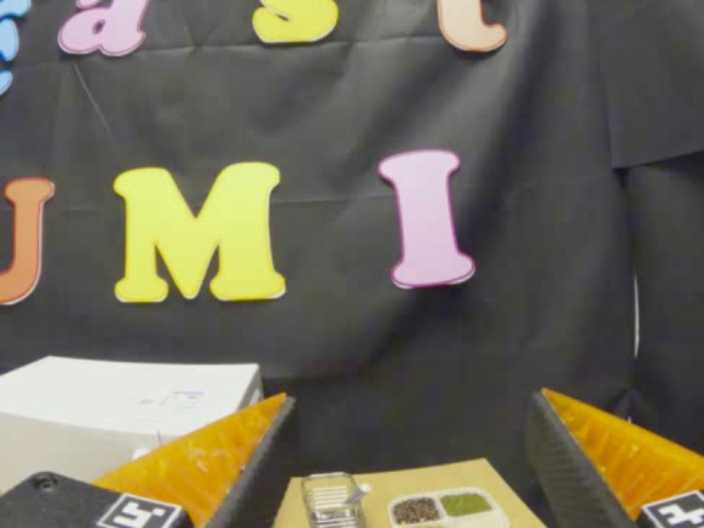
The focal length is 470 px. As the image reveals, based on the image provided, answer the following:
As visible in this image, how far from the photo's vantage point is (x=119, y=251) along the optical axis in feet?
2.875

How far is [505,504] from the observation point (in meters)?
0.637

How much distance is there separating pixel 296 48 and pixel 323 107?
171 mm

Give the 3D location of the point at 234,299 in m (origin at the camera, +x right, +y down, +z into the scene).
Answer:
(-0.232, 0.082, 0.894)

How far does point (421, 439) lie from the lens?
920mm

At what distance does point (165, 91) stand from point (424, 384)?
34.82 inches

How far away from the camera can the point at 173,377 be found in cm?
70.0

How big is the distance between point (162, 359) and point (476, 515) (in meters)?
0.674

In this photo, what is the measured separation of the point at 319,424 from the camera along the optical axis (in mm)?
901

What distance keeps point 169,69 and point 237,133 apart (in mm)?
239

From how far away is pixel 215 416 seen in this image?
550 millimetres

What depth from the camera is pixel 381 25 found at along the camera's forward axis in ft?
2.956

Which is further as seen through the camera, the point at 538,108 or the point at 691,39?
the point at 538,108

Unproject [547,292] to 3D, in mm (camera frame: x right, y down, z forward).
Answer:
(411, 74, 919)

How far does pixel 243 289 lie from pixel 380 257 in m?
0.279

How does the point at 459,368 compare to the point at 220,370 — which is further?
the point at 459,368

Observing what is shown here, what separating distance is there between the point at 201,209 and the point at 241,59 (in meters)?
0.373

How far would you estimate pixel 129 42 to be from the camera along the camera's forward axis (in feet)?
2.793

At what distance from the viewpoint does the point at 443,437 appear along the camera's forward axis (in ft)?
3.037

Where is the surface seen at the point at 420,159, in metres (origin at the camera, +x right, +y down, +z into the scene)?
(0.137, -0.238, 0.902)

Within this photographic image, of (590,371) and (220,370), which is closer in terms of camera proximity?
(220,370)
